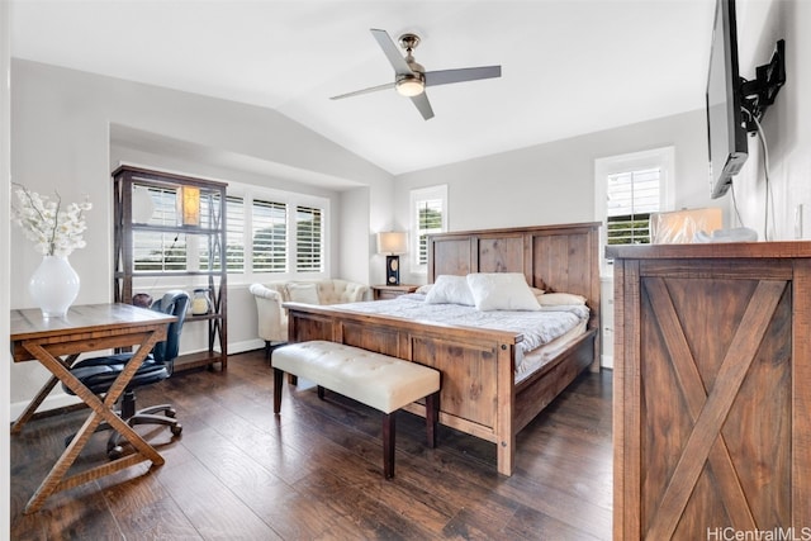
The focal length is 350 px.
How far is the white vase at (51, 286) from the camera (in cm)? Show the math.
Edge pixels: (54, 255), (54, 317)
True span: about 35.6 cm
Apparent span = 317 - 255 = 62 px
Depth = focal length * true span / apparent span = 350 * 35.6 / 62 = 201.0 cm
